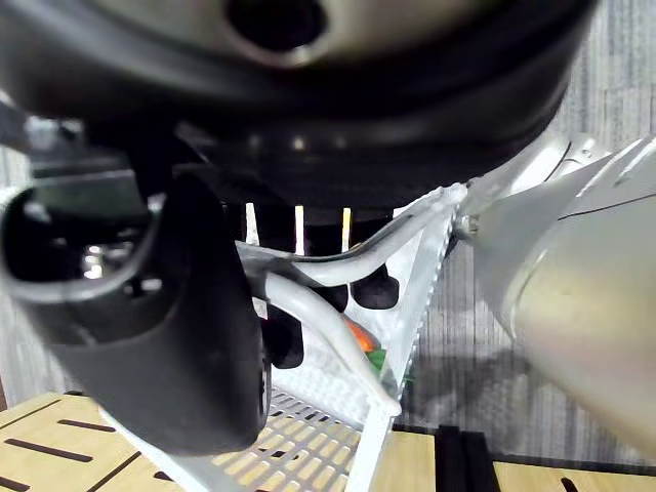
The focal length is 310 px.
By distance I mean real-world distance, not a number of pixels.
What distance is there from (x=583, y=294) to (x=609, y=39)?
62.7 centimetres

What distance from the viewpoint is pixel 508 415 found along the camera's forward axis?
21.27 inches

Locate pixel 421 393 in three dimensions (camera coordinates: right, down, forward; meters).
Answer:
(0.168, 0.275, 0.592)

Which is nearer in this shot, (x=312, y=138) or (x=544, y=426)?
(x=312, y=138)

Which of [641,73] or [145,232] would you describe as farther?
[641,73]

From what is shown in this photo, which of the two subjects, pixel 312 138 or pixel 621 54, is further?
pixel 621 54

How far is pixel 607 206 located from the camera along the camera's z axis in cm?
13.1

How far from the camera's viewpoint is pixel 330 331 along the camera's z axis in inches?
2.94

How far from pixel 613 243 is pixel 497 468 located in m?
0.484

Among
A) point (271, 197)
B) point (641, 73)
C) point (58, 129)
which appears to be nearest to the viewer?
point (58, 129)

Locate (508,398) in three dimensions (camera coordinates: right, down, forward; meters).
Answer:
(0.320, 0.272, 0.565)

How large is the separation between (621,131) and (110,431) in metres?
1.051

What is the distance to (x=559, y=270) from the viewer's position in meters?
0.134

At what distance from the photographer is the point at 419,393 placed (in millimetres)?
593

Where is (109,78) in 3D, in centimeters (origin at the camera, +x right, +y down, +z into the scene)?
(-2.8, -2.2, 3.9)

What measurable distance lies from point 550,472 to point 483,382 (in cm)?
17.3

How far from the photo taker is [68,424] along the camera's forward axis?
1.984 ft

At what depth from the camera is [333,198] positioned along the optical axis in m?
0.066

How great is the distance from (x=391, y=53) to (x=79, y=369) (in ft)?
0.216

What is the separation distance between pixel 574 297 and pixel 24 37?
16.3 centimetres

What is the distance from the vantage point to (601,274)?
0.377 feet

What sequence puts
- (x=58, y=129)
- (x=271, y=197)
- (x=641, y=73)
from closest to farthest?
(x=58, y=129), (x=271, y=197), (x=641, y=73)

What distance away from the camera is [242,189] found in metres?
0.063
